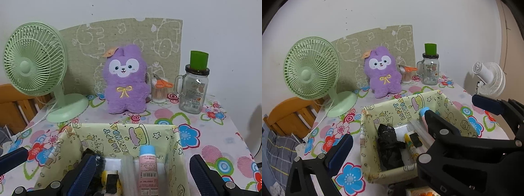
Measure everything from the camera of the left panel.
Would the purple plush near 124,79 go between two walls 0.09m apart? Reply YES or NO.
NO
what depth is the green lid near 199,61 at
around 0.332m
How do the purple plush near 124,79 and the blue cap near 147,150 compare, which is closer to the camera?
the blue cap
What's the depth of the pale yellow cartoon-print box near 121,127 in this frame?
around 0.232m
